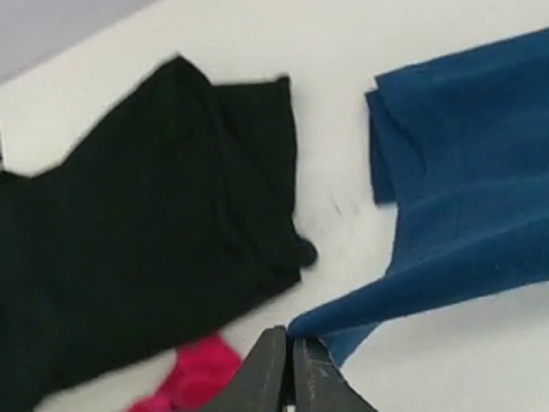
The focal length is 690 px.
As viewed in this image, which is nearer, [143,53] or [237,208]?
[237,208]

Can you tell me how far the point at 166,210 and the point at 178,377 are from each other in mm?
112

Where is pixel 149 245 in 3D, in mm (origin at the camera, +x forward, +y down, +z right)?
(459, 27, -83)

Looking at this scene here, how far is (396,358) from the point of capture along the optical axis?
405mm

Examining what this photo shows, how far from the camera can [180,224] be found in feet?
1.502

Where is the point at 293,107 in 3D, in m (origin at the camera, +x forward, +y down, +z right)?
(0.485, -0.068, 0.014)

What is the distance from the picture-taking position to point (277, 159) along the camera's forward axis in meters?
0.461

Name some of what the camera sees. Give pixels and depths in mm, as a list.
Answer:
- pink cloth (180,379): 430 mm

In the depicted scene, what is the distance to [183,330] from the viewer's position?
433 mm

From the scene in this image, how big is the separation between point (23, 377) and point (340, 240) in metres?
0.238

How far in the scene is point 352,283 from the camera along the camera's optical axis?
1.415ft

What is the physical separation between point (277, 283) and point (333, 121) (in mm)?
120

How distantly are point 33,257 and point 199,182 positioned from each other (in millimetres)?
137

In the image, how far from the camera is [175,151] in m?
0.483

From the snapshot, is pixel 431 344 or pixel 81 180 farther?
pixel 81 180

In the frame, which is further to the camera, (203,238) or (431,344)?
(203,238)

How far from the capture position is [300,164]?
18.51 inches

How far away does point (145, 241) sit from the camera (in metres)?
0.461
